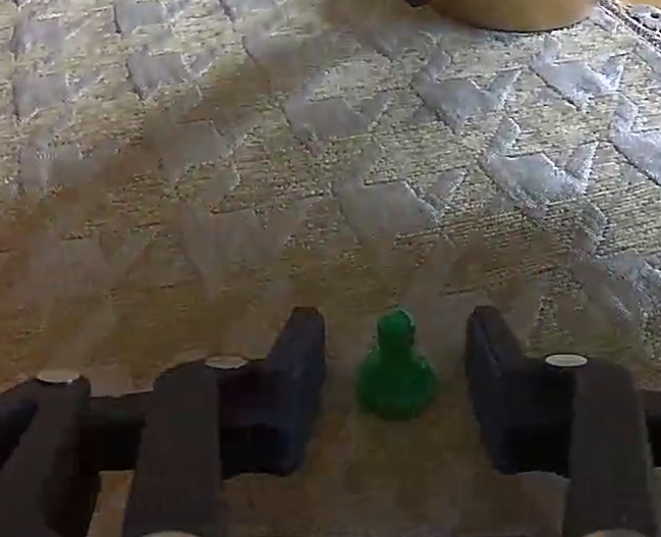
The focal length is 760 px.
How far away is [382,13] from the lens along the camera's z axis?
0.28 metres

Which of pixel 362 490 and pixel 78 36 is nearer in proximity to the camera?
pixel 362 490

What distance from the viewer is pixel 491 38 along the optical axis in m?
0.27

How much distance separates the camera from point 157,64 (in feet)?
0.86

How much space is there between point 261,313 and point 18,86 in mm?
143

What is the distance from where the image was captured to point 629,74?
0.25m

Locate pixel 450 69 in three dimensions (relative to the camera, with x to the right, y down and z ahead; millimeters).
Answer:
(41, -68, 254)

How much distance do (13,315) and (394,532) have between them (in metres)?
0.11

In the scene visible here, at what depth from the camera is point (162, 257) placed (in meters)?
0.20

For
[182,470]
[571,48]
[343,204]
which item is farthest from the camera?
[571,48]

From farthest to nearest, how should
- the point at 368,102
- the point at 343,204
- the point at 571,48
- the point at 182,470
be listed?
the point at 571,48 → the point at 368,102 → the point at 343,204 → the point at 182,470

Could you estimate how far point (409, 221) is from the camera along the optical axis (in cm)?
20.4

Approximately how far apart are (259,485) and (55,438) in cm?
7.2

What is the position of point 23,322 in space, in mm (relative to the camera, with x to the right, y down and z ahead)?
(-78, 16, 183)

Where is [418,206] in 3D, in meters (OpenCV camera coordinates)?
(0.024, -0.017, 0.208)

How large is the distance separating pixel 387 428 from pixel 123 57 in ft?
0.58

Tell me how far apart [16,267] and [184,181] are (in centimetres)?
5.5

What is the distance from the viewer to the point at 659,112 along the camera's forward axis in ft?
0.77

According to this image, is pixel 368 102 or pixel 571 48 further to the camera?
pixel 571 48

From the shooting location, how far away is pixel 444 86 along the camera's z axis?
24.7 centimetres

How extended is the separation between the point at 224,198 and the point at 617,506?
162 millimetres

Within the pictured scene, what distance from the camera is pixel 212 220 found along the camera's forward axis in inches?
8.13

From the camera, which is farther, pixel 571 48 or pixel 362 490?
pixel 571 48
